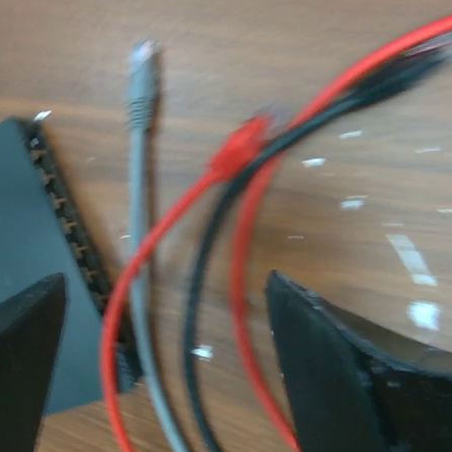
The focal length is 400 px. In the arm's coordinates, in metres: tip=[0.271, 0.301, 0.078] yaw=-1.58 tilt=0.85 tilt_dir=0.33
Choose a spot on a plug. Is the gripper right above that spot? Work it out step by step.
Plug: at (140, 79)
Where the gripper would land: (209, 257)
Offset right in the picture ≈ -0.036 m
Offset up in the picture ≈ 0.092 m
Picture right, in the arm's axes = (cos(yaw), sin(yaw)) = (cos(-1.58), sin(-1.58)) = (-0.009, -1.000)
Picture up, in the arm's axes = (-sin(yaw), cos(yaw)) = (1.000, -0.009)
Move = offset right × picture right + offset up × picture up = -0.036 × (-0.009, -1.000) + 0.092 × (1.000, -0.009) = (0.092, 0.035) m
New position = tip + move = (0.271, 0.301) + (0.092, 0.035) = (0.363, 0.336) m
Length of the move = √(0.092² + 0.035²) = 0.098 m
Lined up (within 0.02 m)? 0.098 ≥ 0.02, so no
